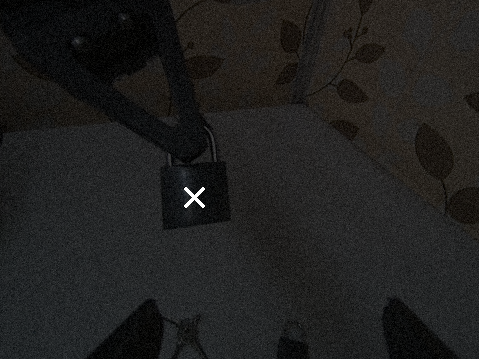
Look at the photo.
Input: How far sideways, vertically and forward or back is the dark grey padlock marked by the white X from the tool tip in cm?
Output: 3.6 cm to the left, 1.3 cm up, 4.7 cm forward
